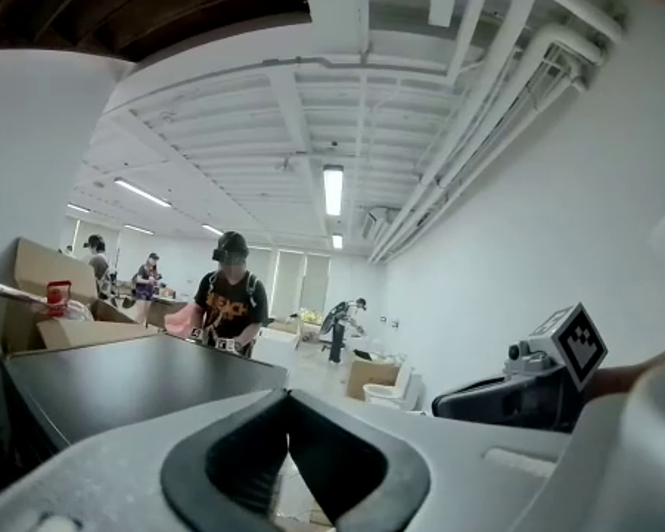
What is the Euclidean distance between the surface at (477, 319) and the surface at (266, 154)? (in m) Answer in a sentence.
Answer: The vector from the surface at (477, 319) to the surface at (266, 154) has a length of 2.631 m.
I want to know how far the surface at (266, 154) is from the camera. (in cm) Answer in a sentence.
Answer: In camera coordinates, the surface at (266, 154) has a depth of 229.0 cm.
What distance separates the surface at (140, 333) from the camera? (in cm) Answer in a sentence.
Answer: The surface at (140, 333) has a depth from the camera of 63.9 cm.
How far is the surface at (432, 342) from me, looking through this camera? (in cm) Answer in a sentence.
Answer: The surface at (432, 342) lies at roughly 251.0 cm from the camera.
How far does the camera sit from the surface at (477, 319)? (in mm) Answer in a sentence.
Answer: The surface at (477, 319) sits 1782 mm from the camera.
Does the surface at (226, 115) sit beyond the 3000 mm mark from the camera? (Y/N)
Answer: N
